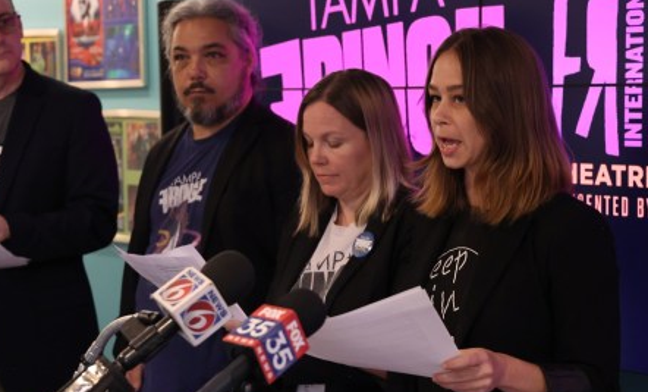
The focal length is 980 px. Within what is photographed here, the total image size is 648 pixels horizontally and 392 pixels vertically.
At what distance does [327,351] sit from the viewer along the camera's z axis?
1.60 m

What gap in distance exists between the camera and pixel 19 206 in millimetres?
2728

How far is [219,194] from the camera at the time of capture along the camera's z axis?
247 cm

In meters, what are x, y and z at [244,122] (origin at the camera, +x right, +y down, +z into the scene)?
(-0.21, -0.19, 2.58)

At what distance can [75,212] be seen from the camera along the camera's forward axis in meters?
2.73

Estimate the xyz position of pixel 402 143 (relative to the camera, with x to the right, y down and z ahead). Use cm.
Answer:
(18, -12, 224)

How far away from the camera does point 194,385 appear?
96.9 inches

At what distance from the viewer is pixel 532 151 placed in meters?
1.73

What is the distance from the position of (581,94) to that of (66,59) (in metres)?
2.61

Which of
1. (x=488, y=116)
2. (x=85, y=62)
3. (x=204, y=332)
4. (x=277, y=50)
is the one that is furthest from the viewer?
(x=85, y=62)

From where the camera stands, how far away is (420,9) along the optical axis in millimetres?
2730

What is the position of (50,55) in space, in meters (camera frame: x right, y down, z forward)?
(-1.22, -0.63, 4.36)

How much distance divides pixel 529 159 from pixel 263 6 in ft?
5.39

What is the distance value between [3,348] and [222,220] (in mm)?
744

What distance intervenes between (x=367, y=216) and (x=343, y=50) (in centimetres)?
96

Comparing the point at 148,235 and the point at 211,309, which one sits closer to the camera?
the point at 211,309

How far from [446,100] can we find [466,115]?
61 mm

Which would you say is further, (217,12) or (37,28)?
(37,28)

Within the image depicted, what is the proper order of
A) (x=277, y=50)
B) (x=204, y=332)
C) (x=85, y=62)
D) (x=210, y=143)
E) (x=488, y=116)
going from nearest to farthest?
(x=204, y=332), (x=488, y=116), (x=210, y=143), (x=277, y=50), (x=85, y=62)

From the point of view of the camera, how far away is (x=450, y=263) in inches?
70.2

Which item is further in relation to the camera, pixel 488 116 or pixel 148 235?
pixel 148 235

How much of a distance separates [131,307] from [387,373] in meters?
1.05

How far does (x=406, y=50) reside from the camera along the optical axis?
9.10 ft
